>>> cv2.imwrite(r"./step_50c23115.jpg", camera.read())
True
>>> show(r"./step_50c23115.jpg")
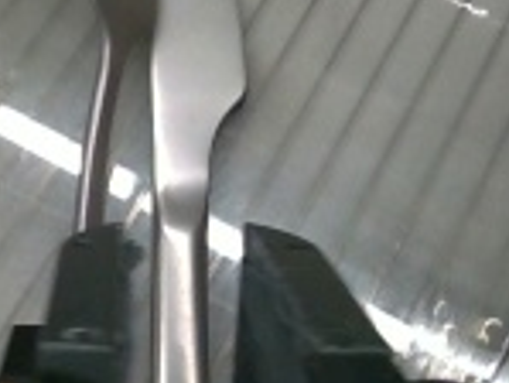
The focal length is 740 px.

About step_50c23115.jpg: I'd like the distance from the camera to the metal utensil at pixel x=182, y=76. 6.6 in.
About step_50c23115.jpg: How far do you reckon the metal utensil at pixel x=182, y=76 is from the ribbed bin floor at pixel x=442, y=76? 2.3 in.
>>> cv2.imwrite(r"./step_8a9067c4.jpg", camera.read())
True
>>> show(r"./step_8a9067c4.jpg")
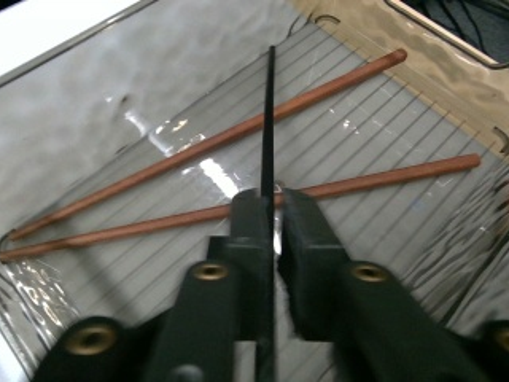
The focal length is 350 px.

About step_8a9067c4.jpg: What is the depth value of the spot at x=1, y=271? 5.9 in.
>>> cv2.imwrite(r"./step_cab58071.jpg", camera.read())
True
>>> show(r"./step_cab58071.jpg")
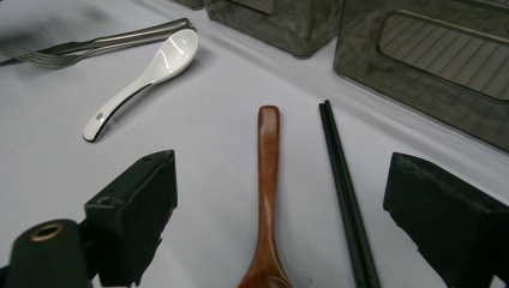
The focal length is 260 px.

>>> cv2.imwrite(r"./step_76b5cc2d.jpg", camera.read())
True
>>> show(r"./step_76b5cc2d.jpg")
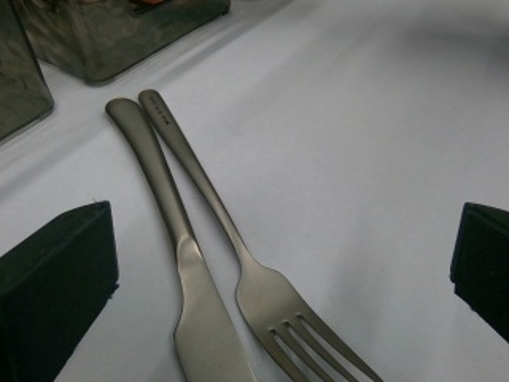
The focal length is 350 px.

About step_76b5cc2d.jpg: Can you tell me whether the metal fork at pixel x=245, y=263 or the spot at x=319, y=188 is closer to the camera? The metal fork at pixel x=245, y=263.
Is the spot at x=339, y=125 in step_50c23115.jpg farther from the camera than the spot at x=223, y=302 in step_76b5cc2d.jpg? Yes.
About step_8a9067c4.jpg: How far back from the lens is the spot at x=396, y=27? 8.5 in.
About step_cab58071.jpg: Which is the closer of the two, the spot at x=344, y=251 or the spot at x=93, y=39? The spot at x=344, y=251.
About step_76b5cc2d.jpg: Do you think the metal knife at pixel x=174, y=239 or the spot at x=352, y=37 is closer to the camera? The metal knife at pixel x=174, y=239.
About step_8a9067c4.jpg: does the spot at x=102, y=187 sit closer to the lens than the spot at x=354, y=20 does Yes.
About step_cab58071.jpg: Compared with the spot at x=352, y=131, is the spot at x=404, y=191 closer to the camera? Yes.
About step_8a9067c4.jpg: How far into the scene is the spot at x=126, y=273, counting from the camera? 6.3 in.
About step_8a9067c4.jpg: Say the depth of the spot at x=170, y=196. 7.0 in.
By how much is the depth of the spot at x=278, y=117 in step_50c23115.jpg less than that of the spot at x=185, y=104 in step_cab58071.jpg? 1.8 in.
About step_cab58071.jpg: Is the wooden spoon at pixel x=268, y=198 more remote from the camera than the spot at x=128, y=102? No.
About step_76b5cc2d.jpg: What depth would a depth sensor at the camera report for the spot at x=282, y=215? 6.3 in.
